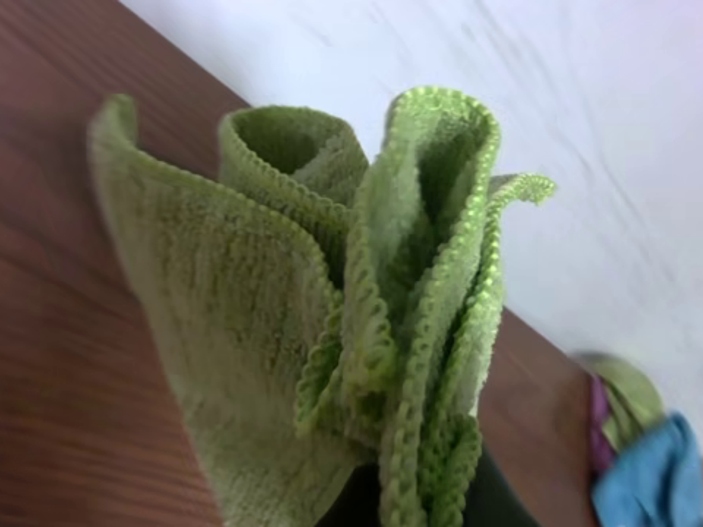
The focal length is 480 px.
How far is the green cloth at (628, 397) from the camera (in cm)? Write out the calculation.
Actual span: about 11.7 cm
Endpoints: (620, 359), (637, 438)
Apparent span = sqrt((637 - 620)^2 + (438 - 359)^2) = 81 px
Distance = focal length * actual span / apparent span = 480 * 11.7 / 81 = 69.3 cm
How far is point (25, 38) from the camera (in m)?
0.219
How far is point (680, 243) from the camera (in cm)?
46.3
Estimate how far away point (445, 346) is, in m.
0.083
